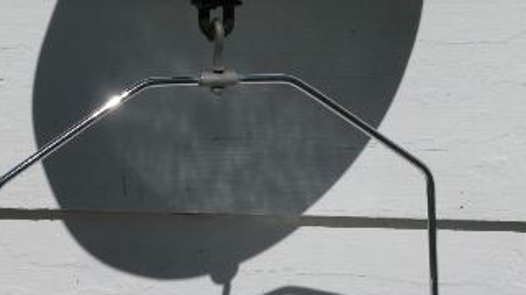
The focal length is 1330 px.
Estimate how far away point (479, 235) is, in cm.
119.4
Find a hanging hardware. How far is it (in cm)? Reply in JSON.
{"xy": [218, 68], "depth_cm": 99.4}
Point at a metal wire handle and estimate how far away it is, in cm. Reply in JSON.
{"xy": [215, 84], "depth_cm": 97.2}
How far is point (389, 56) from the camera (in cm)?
117.6
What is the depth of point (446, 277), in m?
1.204
